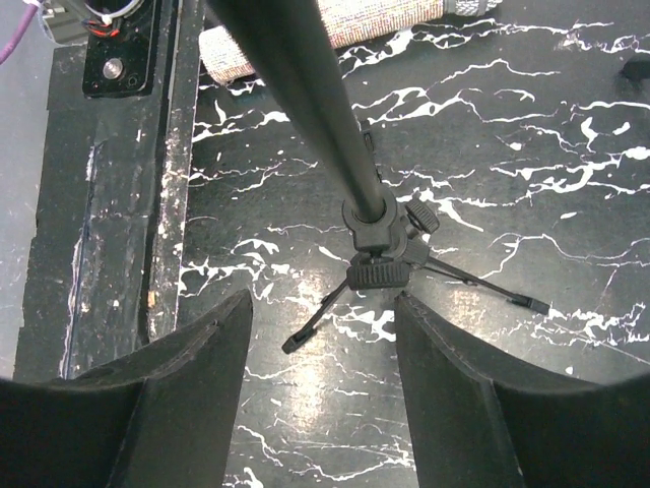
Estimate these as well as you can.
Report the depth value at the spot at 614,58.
0.275 metres
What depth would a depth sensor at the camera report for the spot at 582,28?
0.283 metres
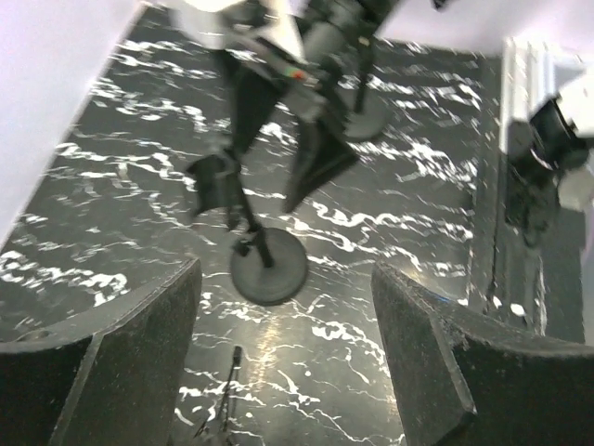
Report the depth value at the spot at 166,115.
0.653 metres
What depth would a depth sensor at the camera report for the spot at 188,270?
0.134 metres
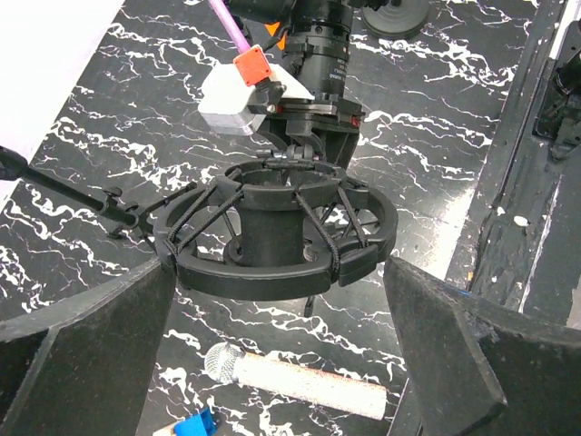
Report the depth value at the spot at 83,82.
0.648 metres
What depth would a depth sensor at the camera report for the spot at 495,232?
0.492 metres
